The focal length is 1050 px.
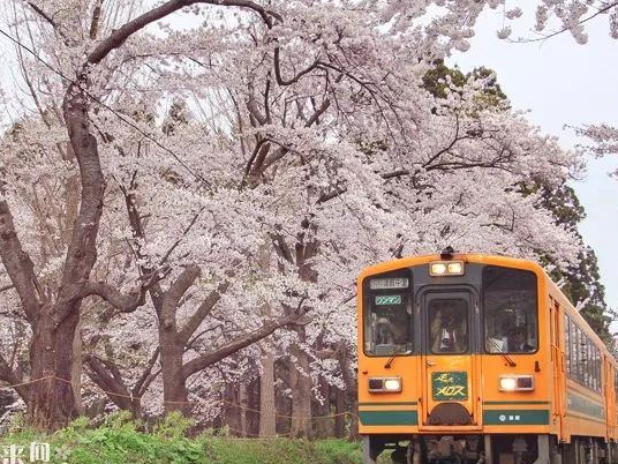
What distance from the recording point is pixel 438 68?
2803 centimetres

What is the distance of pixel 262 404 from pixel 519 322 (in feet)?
32.0

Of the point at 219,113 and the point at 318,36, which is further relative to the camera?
the point at 219,113

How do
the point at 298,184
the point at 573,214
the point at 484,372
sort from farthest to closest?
the point at 573,214 > the point at 298,184 > the point at 484,372

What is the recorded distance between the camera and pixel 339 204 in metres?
17.6

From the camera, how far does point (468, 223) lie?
19.7 m

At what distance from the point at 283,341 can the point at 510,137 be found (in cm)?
638

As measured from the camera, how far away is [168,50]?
49.2ft

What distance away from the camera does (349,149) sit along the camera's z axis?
1587 cm

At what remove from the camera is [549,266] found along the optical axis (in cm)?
2367

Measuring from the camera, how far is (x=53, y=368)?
1251cm

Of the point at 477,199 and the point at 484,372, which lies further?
the point at 477,199

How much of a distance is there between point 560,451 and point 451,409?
77.1 inches

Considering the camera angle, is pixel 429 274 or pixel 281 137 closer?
pixel 429 274

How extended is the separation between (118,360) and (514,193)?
11.9 meters

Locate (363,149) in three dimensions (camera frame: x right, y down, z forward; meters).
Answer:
(1.10, -1.66, 21.15)

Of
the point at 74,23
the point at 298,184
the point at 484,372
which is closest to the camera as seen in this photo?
the point at 484,372

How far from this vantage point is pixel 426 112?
14394 millimetres

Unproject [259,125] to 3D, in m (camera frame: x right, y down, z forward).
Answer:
(-0.82, -1.78, 17.54)

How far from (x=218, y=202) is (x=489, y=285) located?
15.4 ft

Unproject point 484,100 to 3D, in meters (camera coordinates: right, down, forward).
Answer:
(3.53, -2.63, 21.28)

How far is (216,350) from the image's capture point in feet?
57.7

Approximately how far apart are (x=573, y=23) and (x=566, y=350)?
6654 mm
